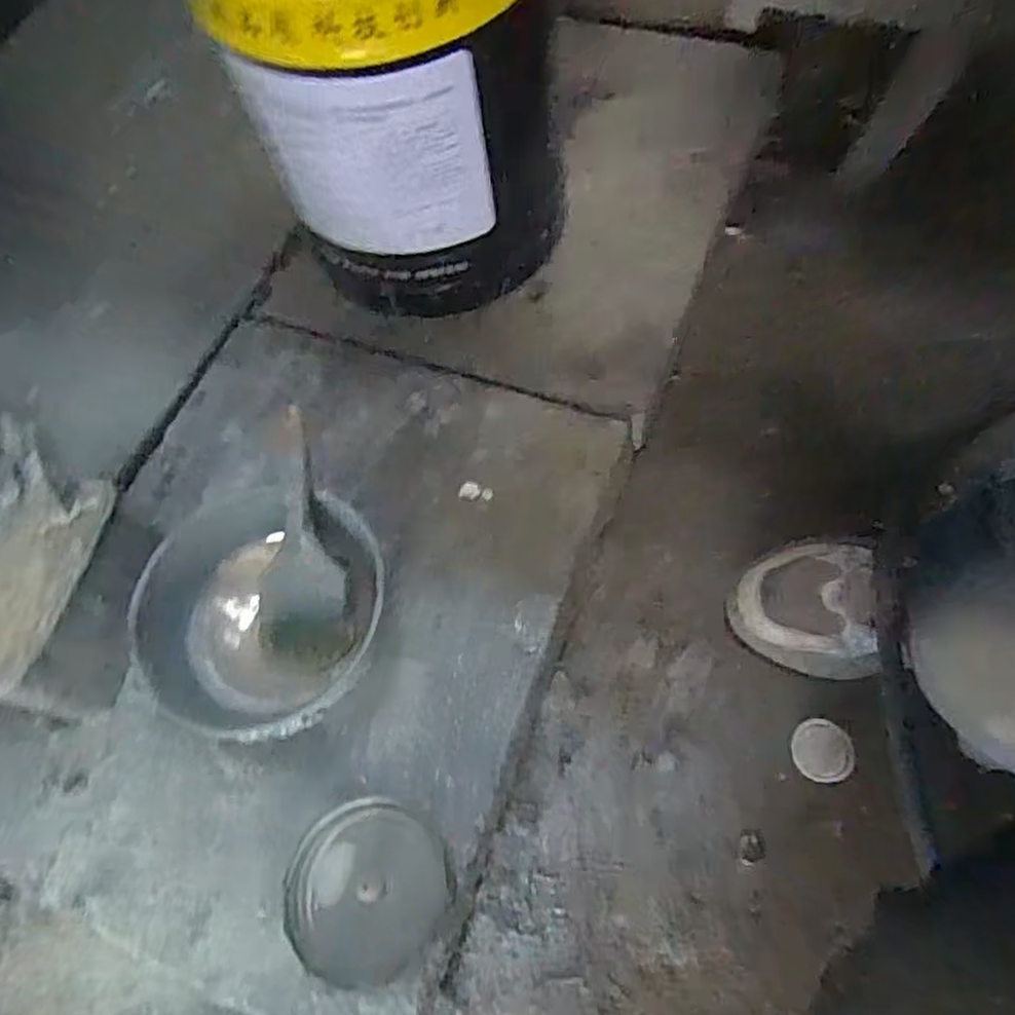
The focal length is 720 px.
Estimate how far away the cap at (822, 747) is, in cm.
53.5
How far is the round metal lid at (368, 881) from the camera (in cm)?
45.0
